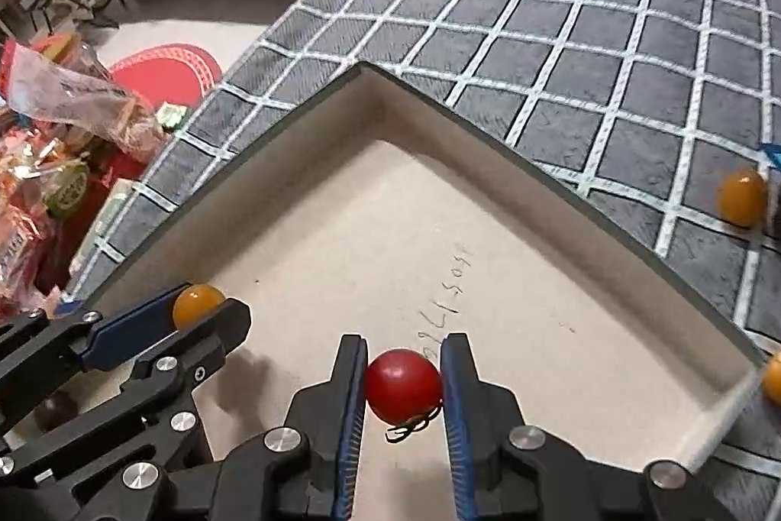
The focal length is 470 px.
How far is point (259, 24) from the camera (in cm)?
140.3
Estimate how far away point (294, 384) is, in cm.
17.4
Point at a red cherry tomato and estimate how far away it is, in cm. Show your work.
Pixel: (401, 380)
Endpoints: (387, 351), (415, 417)
Apparent size = sqrt((415 - 387)^2 + (417 - 351)^2) = 72 px
Real size ≈ 1.8 cm
Distance = focal length * real size / apparent size = 470 * 1.8 / 72 = 11.8 cm
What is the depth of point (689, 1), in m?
0.220
